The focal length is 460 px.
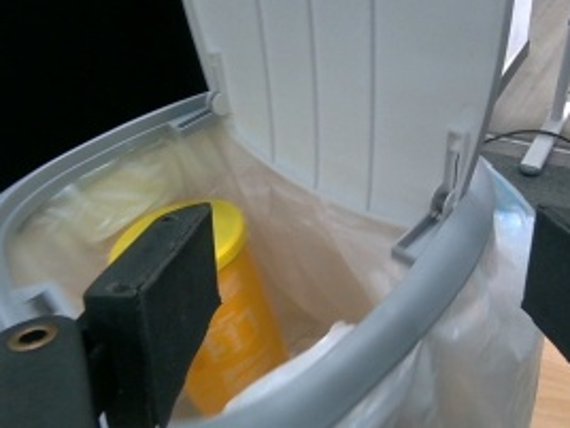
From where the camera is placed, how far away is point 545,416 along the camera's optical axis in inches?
12.84

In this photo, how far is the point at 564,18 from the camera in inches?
94.92

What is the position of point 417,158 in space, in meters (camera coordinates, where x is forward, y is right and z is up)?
(0.172, 0.051, 0.021)

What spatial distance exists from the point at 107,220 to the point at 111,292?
0.651ft

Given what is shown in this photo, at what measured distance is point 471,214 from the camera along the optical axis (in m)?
0.154

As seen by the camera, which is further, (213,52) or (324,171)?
(213,52)

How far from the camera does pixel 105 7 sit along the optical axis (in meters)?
1.081

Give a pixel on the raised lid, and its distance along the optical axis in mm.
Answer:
(349,69), 179 mm

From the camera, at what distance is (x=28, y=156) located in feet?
3.395

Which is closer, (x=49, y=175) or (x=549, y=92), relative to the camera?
(x=49, y=175)

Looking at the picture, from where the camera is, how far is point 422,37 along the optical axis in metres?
0.148

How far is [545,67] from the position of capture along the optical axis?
6.642 ft

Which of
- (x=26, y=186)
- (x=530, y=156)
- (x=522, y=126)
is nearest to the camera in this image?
(x=26, y=186)

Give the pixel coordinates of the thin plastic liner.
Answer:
(460, 377)

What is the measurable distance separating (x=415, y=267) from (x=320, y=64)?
0.097 m

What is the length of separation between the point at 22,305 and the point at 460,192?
152 mm

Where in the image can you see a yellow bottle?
[226, 303]

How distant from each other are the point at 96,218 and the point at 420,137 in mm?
172

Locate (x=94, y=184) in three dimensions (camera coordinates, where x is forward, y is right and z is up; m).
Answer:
(0.244, -0.096, 0.015)

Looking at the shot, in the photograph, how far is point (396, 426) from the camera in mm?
126
